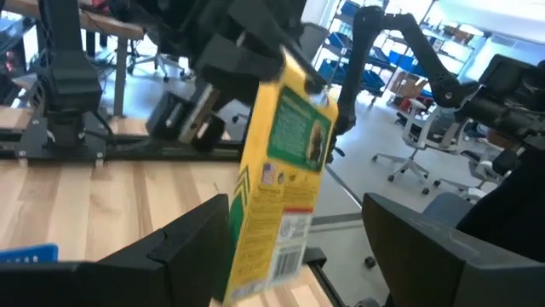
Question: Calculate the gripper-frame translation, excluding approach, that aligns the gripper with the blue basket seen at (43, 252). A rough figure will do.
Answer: The offset is 261mm to the left and 143mm down.

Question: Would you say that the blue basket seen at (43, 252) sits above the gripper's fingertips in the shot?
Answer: No.

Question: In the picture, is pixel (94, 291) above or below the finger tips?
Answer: In the picture, pixel (94, 291) is below the finger tips.

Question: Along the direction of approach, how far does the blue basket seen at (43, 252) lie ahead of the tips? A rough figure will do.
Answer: The blue basket seen at (43, 252): 144mm.

